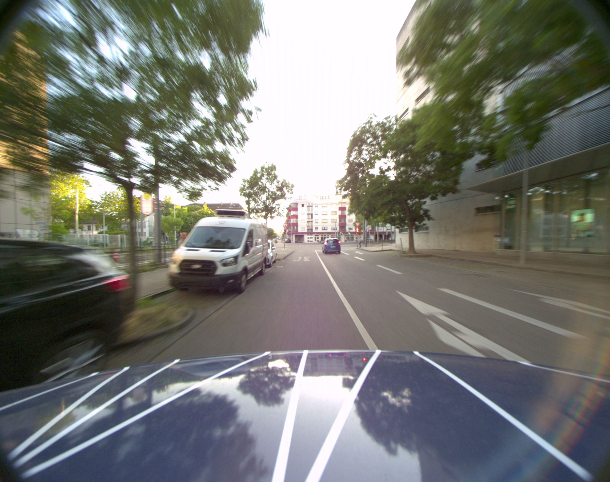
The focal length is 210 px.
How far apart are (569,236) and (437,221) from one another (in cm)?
838

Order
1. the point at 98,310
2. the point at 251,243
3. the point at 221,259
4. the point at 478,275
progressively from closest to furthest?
1. the point at 98,310
2. the point at 221,259
3. the point at 251,243
4. the point at 478,275

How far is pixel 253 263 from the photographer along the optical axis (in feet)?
25.1

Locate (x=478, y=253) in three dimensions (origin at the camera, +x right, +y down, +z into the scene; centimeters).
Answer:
(1243, 73, 1548)

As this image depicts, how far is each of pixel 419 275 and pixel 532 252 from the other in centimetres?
794

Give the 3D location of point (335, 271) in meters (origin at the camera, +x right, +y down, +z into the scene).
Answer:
(1.55, 1.44, 11.21)

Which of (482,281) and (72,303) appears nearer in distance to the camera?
(72,303)

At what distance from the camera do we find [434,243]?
1942cm

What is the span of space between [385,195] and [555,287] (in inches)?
331

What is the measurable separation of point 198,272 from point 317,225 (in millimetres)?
72861

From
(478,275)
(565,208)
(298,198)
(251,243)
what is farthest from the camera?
(298,198)

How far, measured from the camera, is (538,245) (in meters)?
11.4

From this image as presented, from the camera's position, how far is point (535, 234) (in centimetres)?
1152

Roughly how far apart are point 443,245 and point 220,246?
723 inches

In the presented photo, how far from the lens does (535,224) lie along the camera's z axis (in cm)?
1150

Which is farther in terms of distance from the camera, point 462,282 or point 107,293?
point 462,282

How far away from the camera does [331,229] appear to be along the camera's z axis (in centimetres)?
7770

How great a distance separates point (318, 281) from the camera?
859cm

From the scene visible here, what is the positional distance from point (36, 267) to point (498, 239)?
61.6 ft

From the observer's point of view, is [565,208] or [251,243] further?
[565,208]

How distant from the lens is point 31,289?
1995 millimetres

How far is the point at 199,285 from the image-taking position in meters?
5.45

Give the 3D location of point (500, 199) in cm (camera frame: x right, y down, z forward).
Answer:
(1285, -291, 1418)
